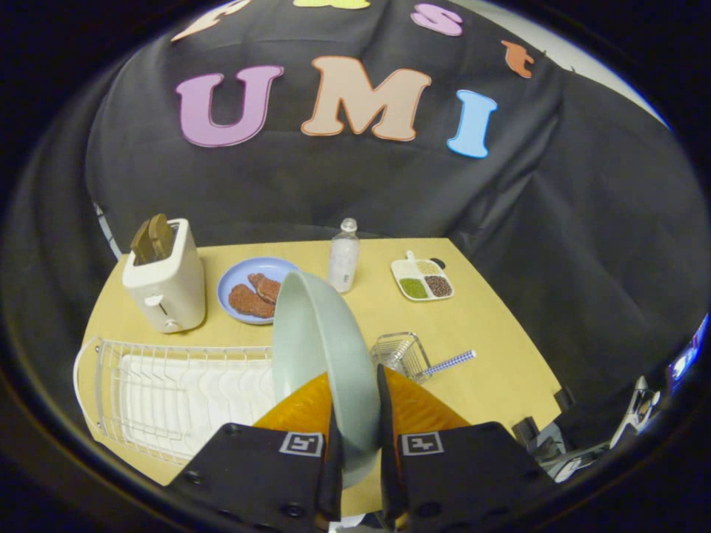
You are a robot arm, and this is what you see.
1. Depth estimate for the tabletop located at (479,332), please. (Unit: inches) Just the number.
20.5
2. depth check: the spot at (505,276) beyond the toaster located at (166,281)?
yes
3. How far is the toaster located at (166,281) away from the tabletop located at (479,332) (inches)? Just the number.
26.6
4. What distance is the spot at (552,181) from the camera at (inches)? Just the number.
28.1
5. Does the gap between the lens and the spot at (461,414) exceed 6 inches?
yes
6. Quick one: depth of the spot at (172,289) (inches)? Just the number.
13.1
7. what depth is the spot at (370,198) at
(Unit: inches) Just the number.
31.2
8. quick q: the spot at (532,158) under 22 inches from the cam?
no
